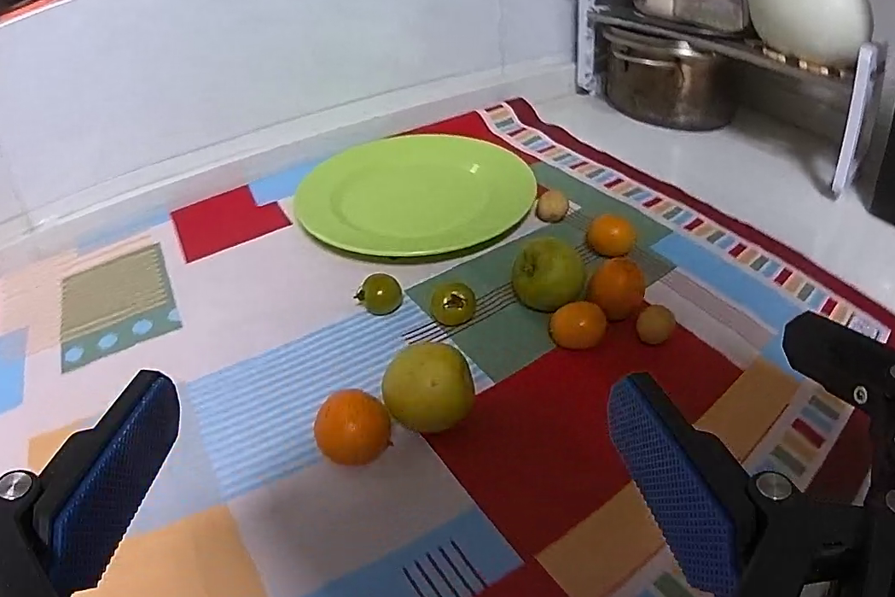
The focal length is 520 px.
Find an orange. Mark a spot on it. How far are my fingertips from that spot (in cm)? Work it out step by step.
Where the fingertips would meet: at (392, 361), depth ≈ 13.1 cm
Orange: at (349, 426), depth ≈ 24.7 cm
Ahead = object depth − fingertip depth = 24.7 − 13.1 = 11.6 cm
Right of the fingertips ≈ -2.2 cm
Down from the fingertips ≈ 6.5 cm
Distance = √(ahead² + right² + down²) = √(11.6² + (-2.2)² + 6.5²) = 13.5 cm
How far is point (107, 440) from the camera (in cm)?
7.8
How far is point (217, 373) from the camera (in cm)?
32.5
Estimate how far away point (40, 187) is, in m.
0.433
